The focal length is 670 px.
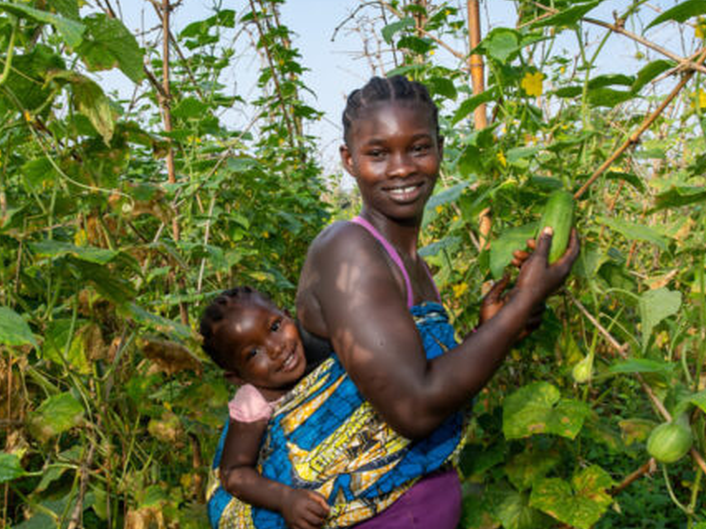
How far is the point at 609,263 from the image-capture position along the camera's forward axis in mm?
1635

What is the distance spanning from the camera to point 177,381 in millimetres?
1926

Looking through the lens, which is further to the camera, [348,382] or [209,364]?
[209,364]

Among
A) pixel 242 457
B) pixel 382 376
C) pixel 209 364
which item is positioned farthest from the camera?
pixel 209 364

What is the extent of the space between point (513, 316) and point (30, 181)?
972 mm

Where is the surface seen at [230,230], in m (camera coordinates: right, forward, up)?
(-0.50, 2.70, 0.14)

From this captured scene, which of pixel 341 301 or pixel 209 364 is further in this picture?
pixel 209 364

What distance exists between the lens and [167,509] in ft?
5.20

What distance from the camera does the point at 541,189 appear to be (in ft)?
5.34

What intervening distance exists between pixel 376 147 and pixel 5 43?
77cm

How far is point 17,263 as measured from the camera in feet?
4.22

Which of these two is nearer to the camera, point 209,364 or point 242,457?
point 242,457

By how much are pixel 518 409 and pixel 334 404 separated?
1.53 feet

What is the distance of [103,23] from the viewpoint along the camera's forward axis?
111 centimetres

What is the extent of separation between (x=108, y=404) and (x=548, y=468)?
1067 millimetres

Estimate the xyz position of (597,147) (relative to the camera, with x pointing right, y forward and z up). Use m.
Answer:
(0.59, 1.65, 0.28)

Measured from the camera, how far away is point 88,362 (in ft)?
4.76

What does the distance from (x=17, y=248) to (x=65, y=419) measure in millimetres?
358

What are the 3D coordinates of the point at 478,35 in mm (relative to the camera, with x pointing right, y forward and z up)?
(375, 2042, 685)

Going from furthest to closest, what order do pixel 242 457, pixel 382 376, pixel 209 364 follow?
pixel 209 364 > pixel 242 457 > pixel 382 376

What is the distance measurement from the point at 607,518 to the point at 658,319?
1705 mm

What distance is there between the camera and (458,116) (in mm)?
1701

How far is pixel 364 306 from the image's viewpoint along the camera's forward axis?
1192mm
